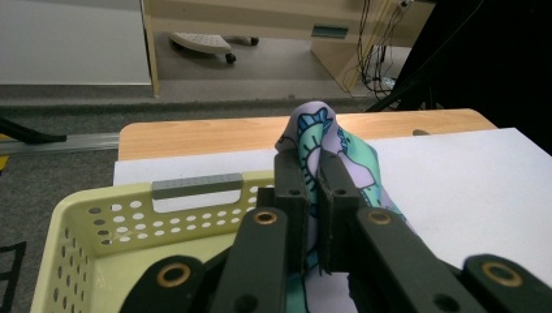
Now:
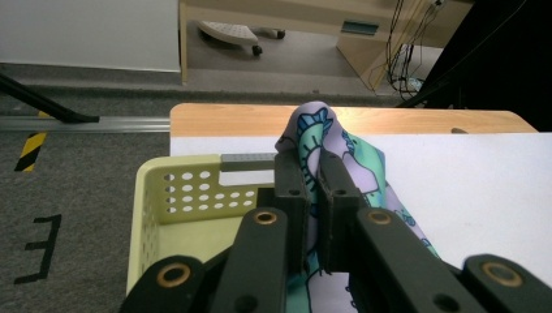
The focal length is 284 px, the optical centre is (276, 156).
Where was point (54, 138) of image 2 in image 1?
[17, 161]
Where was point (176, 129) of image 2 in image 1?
[124, 152]
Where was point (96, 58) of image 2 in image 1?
[61, 74]
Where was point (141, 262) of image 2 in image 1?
[47, 310]
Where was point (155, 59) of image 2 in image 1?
[124, 73]
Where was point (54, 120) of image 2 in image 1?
[16, 142]
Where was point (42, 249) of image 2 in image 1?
[5, 281]
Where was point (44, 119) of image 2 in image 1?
[6, 141]
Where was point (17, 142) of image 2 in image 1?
out of view
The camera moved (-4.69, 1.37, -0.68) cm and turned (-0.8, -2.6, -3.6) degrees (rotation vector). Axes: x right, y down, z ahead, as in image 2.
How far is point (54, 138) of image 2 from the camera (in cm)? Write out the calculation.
Same point in image 1: (17, 161)
Lens distortion: small
Without the rotation = (17, 161) rotated by (0.8, 2.6, 3.6) degrees = (40, 142)
Disparity in x = 40 - 54 = -14 px
Pixels from centre = 40 - 276 = -236 px
Depth = (focal length * move right - pixels from centre * move ahead) / disparity = (284 * (-4.69) - (-236) * (-0.68)) / (-14) = (-1331.96 - 160.48) / (-14) = -1492.44 / (-14) = 106.6 cm
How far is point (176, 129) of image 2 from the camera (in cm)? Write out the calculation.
Same point in image 1: (124, 152)
Lens distortion: small
Without the rotation = (124, 152) rotated by (0.8, 2.6, 3.6) degrees = (141, 139)
Disparity in x = 141 - 176 = -35 px
Pixels from centre = 141 - 276 = -135 px
Depth = (focal length * move right - pixels from centre * move ahead) / disparity = (284 * (-4.69) - (-135) * (-0.68)) / (-35) = (-1331.96 - 91.8) / (-35) = -1423.76 / (-35) = 40.7 cm
